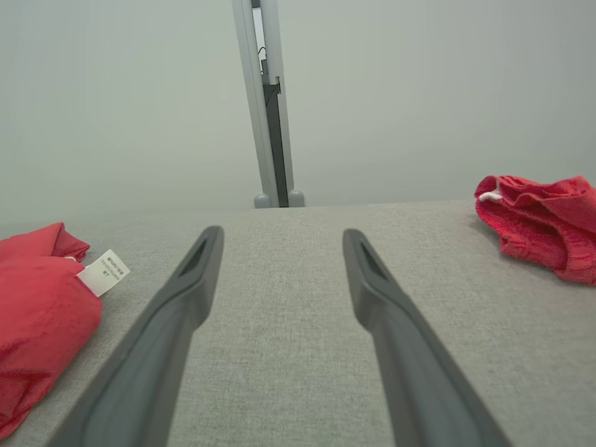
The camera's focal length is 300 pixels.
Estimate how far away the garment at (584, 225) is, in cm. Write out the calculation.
Physical size ≈ 7.1 cm
Edges: (573, 280), (592, 187)
Apparent size = √((592 − 573)² + (280 − 187)²) = 95 px
Distance = focal length × physical size ÷ apparent size = 300 × 7.1 ÷ 95 = 22.4 cm
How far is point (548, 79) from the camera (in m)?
0.565
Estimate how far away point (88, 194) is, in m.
0.780
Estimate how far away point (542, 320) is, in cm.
20.3
